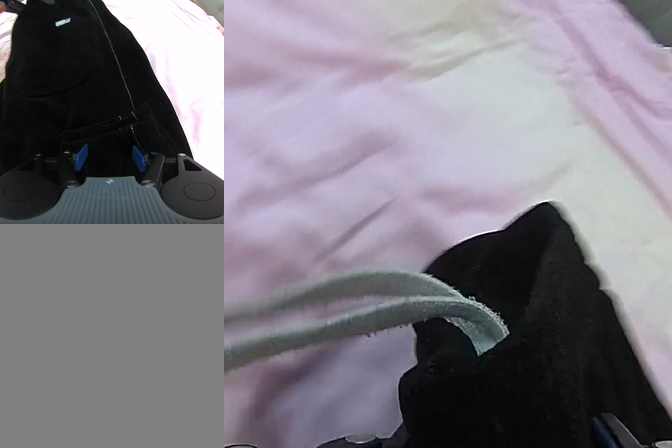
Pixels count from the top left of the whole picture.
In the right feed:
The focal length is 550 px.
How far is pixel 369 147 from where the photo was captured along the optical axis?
0.995 ft

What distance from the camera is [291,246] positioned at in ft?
0.78

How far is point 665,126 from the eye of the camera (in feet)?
2.06

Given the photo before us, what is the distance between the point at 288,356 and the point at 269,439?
36 mm

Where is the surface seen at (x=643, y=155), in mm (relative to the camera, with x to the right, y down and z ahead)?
(204, -75, 550)

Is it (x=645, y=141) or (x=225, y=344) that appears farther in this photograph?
(x=645, y=141)

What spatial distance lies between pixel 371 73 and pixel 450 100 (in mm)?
72

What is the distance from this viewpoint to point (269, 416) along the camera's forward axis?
19.6 centimetres

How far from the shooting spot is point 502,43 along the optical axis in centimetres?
48.3

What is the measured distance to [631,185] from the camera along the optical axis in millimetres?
498

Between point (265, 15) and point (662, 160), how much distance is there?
0.45 meters

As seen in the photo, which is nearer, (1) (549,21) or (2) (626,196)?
(2) (626,196)

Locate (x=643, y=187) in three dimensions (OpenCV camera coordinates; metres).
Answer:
(0.190, -0.038, 0.510)

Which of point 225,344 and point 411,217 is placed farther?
point 411,217

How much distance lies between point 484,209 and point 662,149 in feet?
1.12

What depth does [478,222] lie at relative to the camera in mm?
334

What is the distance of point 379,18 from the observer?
0.36 metres
